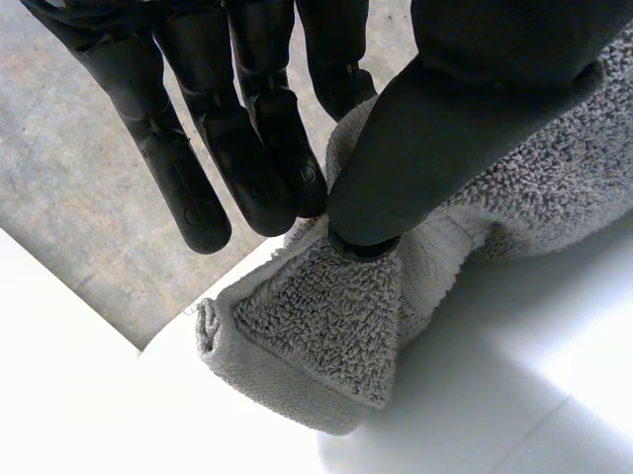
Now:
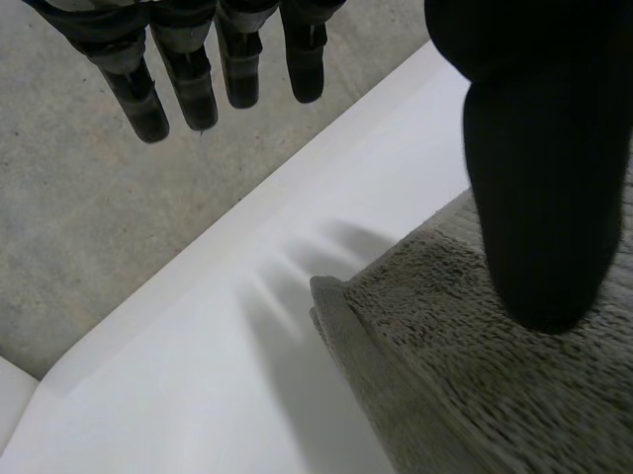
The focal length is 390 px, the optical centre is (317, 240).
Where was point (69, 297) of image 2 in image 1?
[164, 288]
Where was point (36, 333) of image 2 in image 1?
[139, 314]
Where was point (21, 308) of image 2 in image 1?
[130, 295]
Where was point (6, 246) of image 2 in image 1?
[123, 247]
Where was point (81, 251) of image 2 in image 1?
[174, 252]
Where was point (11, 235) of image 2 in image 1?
[127, 239]
